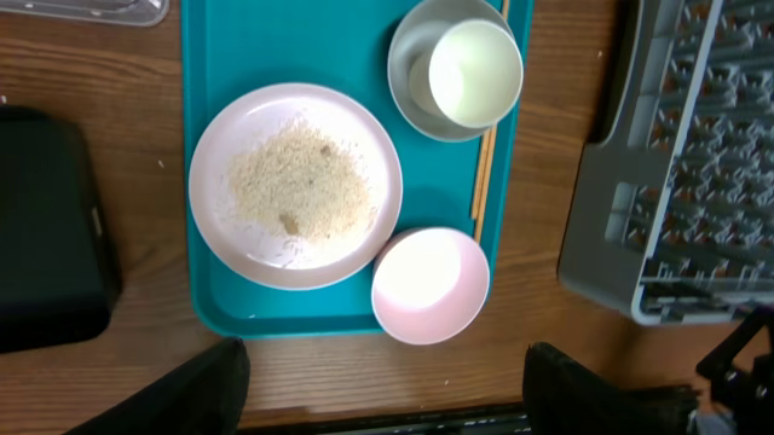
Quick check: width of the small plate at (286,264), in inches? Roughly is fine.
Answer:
7
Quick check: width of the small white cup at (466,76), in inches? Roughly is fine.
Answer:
3
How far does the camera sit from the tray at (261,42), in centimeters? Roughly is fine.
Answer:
33
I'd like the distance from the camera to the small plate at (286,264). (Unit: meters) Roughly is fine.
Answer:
0.38
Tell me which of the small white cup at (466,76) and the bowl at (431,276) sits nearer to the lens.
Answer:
small white cup
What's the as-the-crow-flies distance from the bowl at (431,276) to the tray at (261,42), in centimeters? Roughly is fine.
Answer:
28
